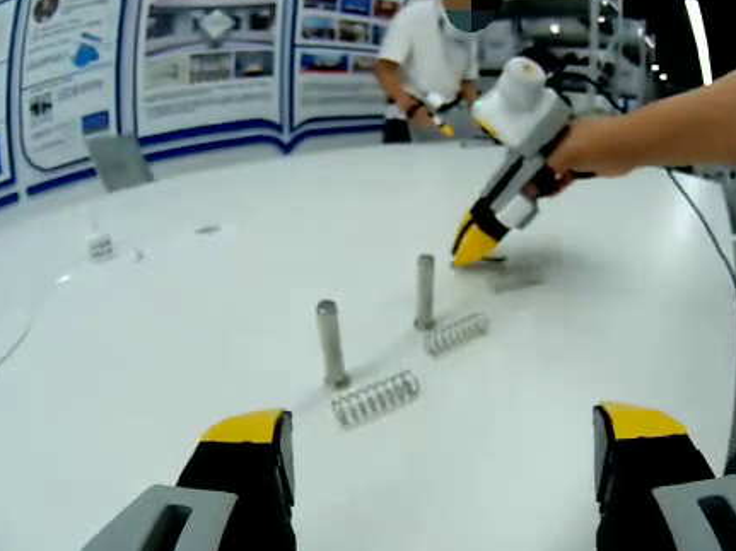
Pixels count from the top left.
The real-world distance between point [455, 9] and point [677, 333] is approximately 54.2 inches.
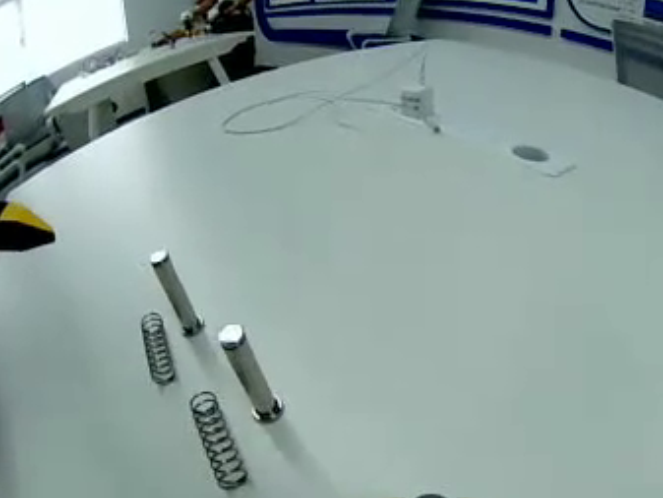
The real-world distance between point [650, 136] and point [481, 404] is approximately 20.9 inches.
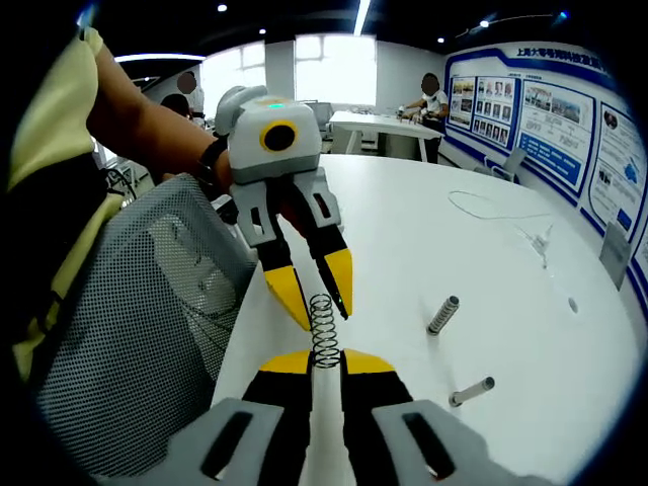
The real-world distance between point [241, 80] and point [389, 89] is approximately 125.2 inches.
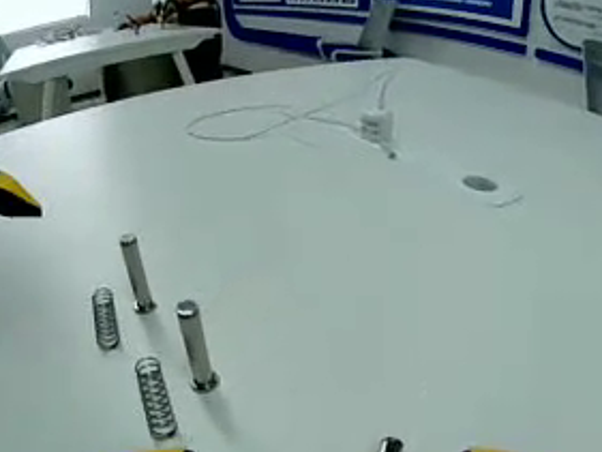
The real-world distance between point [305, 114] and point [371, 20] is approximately 90.1 inches.
